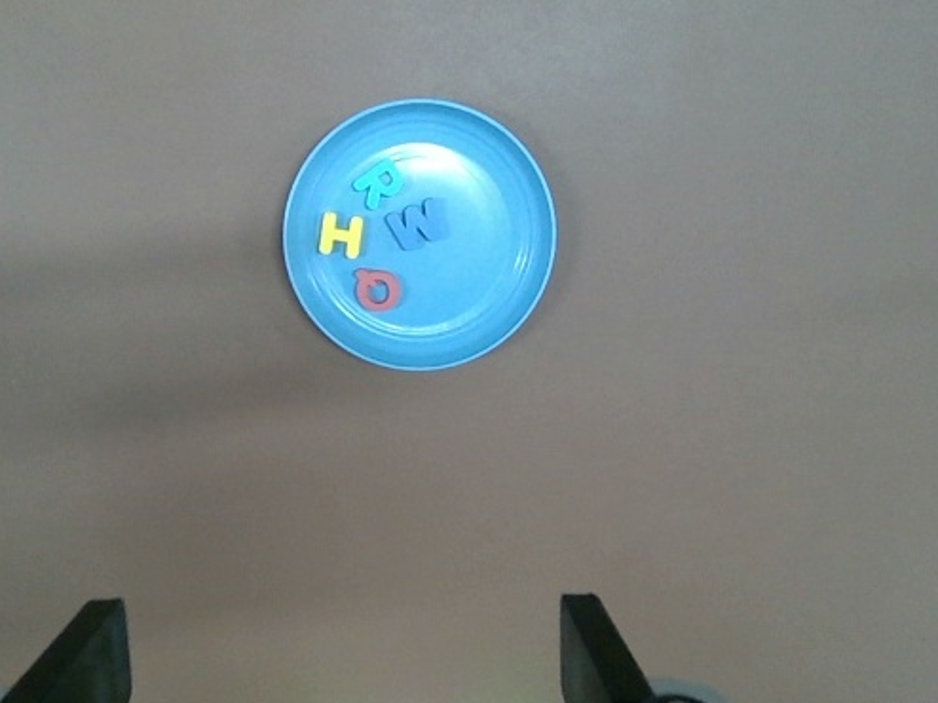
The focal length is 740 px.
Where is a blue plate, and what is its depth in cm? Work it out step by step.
Pixel: (485, 278)
Endpoints: (322, 332), (516, 139)
Size in the image = sqrt((516 - 322)^2 + (332 - 139)^2) = 274 px
Actual size: about 19.7 cm
Depth = focal length * actual size / size in the image = 740 * 19.7 / 274 = 53.2 cm
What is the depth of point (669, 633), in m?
0.65
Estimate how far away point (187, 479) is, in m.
0.61
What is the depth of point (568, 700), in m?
0.14
